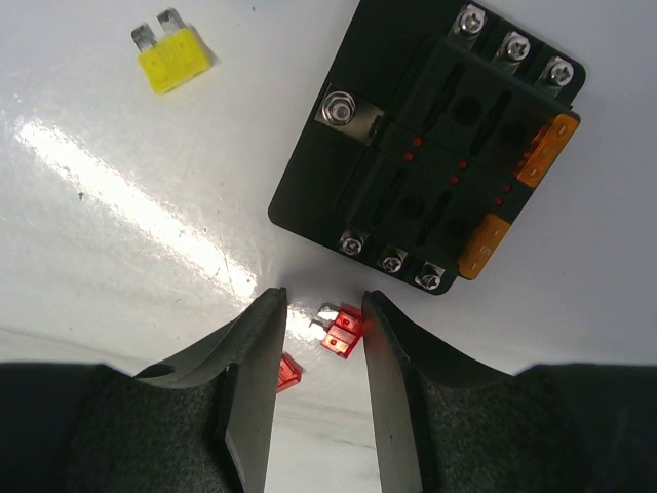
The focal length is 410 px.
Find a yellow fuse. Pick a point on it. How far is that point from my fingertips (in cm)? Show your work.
Where the fingertips would meet: at (316, 298), depth: about 14.9 cm
Yellow fuse: at (169, 61), depth: about 12.0 cm
Forward = object depth - fingertip depth = 12.0 - 14.9 = -2.9 cm
Right of the fingertips: about -4.3 cm
Down from the fingertips: about -7.4 cm
Total distance = sqrt(forward^2 + right^2 + down^2) = sqrt((-2.9)^2 + (-4.3)^2 + (-7.4)^2) = 9.0 cm
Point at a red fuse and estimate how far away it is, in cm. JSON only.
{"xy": [345, 331], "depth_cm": 15.4}
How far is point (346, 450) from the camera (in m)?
0.18
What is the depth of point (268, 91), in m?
0.12
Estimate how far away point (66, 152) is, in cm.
13.2
